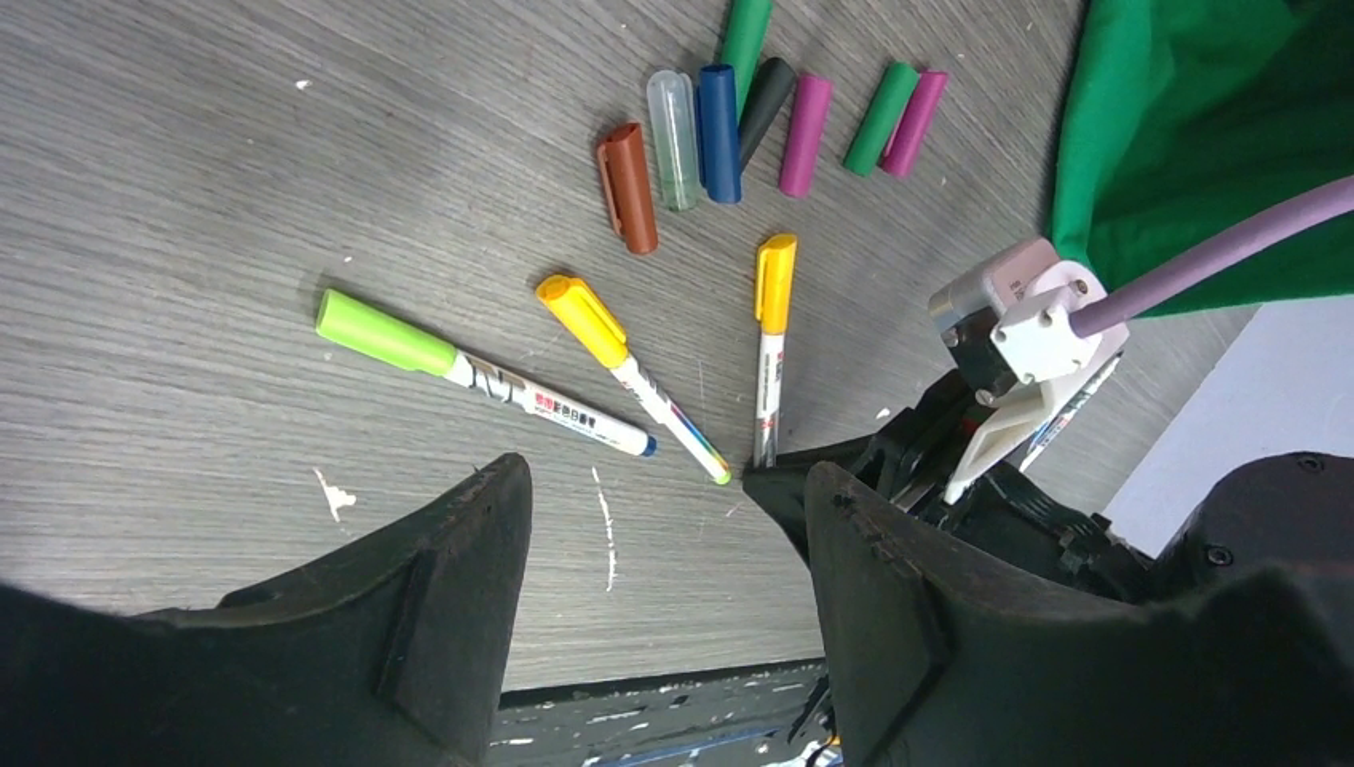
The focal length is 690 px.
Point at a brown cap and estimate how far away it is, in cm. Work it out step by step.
Pixel: (623, 163)
Endpoints: (617, 128), (636, 253)
Size in the image = √((636 - 617)² + (253 - 128)²) = 126 px
True size ≈ 4.0 cm
Depth = focal length × true size / size in the image = 690 × 4.0 / 126 = 21.9 cm
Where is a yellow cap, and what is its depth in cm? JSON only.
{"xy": [566, 296], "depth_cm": 22.1}
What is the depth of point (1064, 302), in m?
0.169
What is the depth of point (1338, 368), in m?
0.643
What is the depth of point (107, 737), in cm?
4.3
